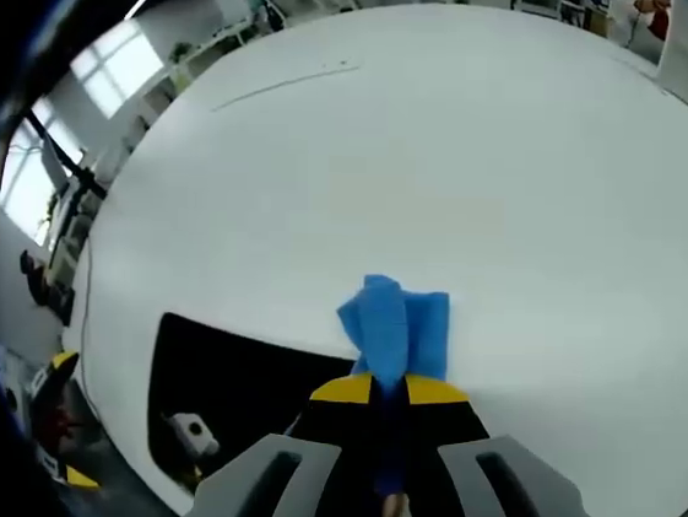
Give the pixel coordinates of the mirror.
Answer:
(232,382)

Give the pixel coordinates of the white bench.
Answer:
(460, 155)

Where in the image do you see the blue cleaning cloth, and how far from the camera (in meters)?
(395, 332), 0.107 meters

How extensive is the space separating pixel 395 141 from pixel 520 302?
0.163 meters

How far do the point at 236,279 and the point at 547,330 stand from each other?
0.220 metres

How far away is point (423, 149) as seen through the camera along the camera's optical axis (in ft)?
0.635

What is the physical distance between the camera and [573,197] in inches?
5.34

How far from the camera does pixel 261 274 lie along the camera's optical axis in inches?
7.34

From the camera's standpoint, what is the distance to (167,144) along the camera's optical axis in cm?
41.9

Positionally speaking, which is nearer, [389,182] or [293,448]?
[293,448]

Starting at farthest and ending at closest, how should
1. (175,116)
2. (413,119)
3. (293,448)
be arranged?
(175,116) → (413,119) → (293,448)

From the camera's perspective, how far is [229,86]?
0.449 metres

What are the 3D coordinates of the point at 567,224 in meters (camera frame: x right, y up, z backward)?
(0.155, 0.025, -0.130)

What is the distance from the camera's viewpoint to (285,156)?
241mm

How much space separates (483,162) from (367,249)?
0.382 ft

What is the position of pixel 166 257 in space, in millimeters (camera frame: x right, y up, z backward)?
(-201, 1, -240)

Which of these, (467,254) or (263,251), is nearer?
(467,254)

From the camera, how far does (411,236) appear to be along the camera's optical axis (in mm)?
163

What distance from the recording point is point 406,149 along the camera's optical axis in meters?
0.198

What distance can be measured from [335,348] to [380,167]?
140 millimetres
